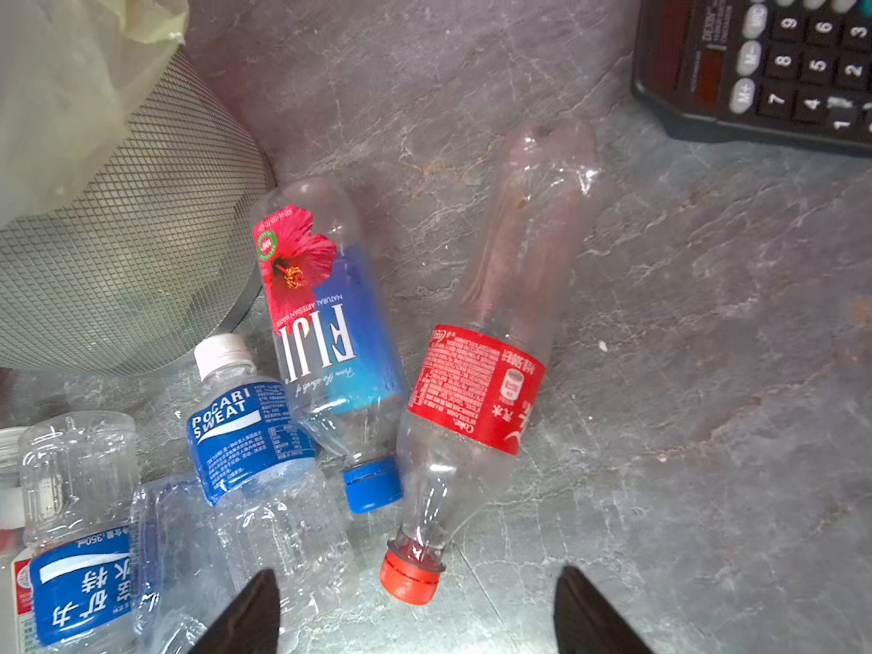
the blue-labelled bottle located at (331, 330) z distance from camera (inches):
8.4
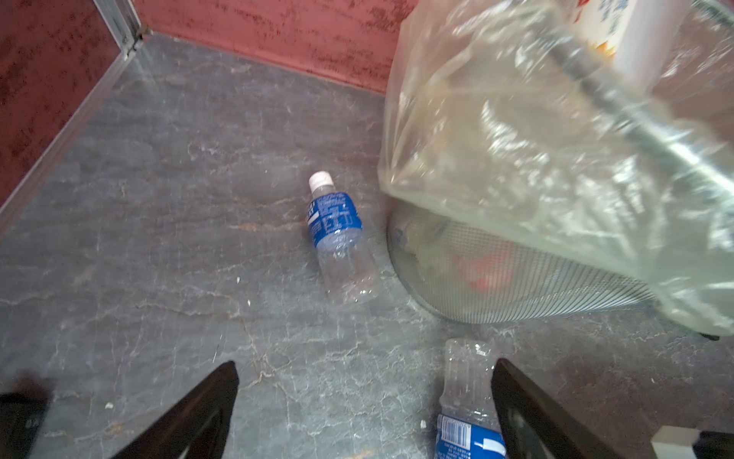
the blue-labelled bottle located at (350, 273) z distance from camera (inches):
13.3
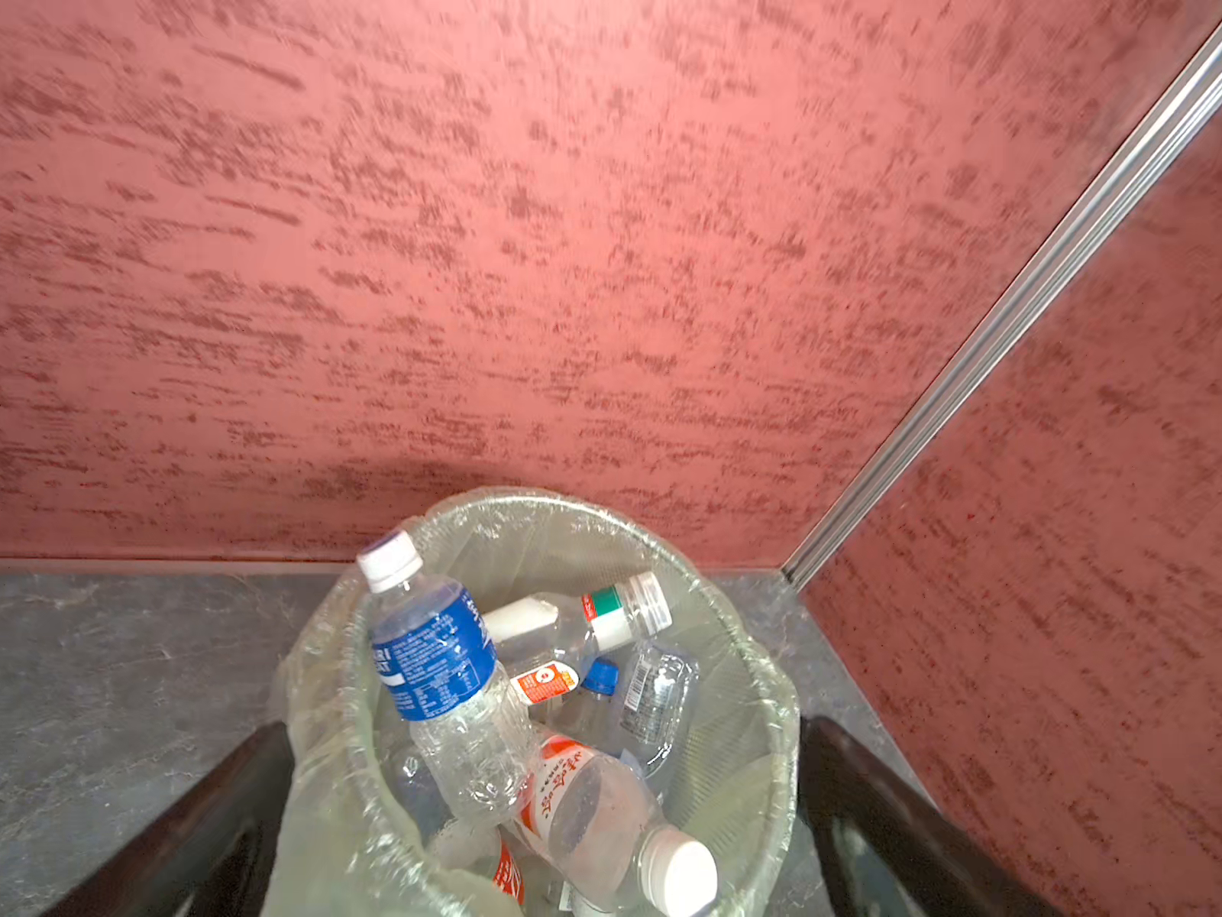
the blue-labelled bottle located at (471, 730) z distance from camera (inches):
11.1
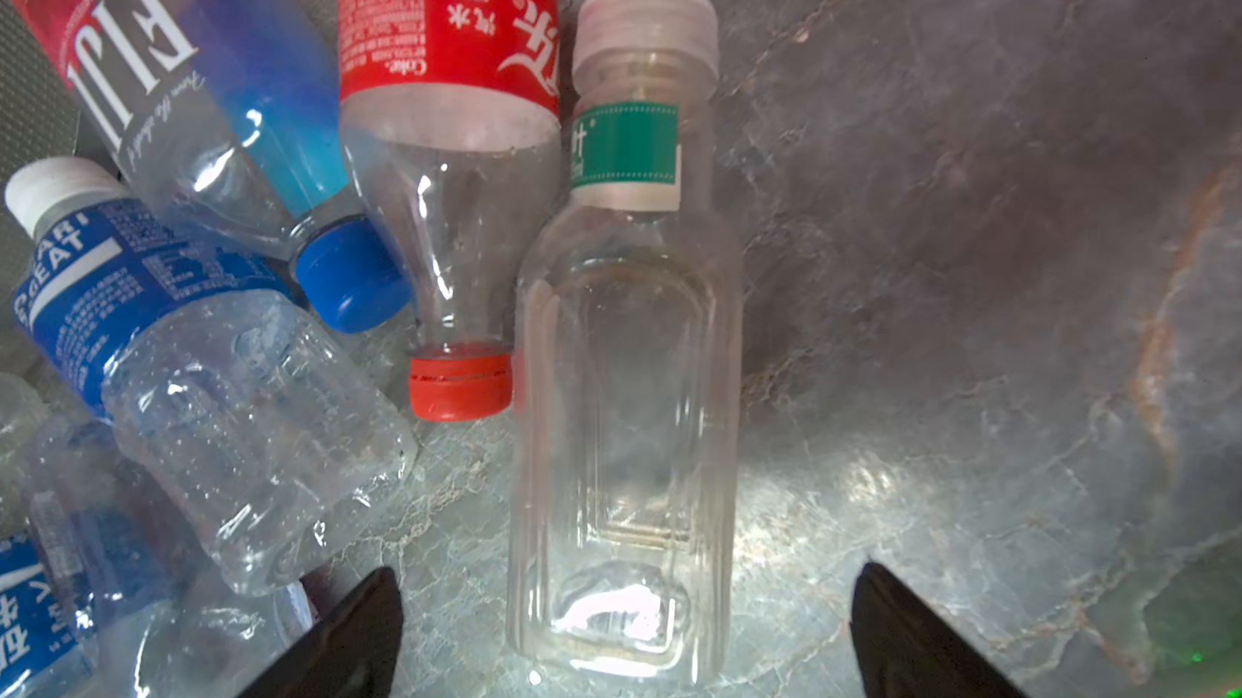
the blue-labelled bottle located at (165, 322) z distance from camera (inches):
5.9
